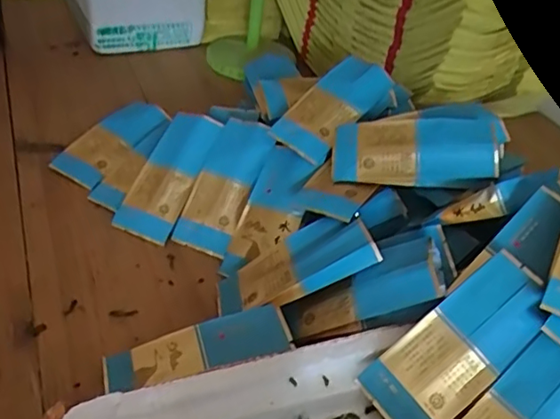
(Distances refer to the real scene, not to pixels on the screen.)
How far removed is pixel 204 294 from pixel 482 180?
0.237m

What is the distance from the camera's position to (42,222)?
497 mm

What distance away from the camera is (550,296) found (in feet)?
1.104

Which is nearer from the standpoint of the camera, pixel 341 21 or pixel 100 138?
pixel 100 138

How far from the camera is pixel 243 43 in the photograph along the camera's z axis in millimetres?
802

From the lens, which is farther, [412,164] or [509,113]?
[509,113]

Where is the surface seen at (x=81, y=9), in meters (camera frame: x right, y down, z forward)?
(-0.331, -0.334, 0.938)

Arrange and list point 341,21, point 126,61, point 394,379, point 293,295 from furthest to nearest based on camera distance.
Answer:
point 126,61
point 341,21
point 293,295
point 394,379

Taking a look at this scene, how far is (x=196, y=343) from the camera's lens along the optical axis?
1.294 feet

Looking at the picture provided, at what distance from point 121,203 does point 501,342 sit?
33.4 cm

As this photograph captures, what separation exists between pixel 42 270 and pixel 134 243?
0.076 m

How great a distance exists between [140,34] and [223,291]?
1.561ft

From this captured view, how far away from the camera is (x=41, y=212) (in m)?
0.507

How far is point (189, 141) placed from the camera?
526 millimetres

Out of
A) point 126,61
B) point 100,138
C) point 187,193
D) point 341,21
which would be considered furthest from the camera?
point 126,61

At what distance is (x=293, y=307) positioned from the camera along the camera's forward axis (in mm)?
416

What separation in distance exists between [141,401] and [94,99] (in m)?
0.552

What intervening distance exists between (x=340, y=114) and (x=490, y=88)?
0.220 metres

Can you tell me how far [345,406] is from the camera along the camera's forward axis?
14.15 inches

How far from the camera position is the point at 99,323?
0.422 metres

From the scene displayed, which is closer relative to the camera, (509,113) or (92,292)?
(92,292)

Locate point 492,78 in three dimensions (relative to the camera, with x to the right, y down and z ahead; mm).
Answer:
(232, -143, 614)

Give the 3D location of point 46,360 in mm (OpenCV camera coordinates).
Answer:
(-164, 106, 395)
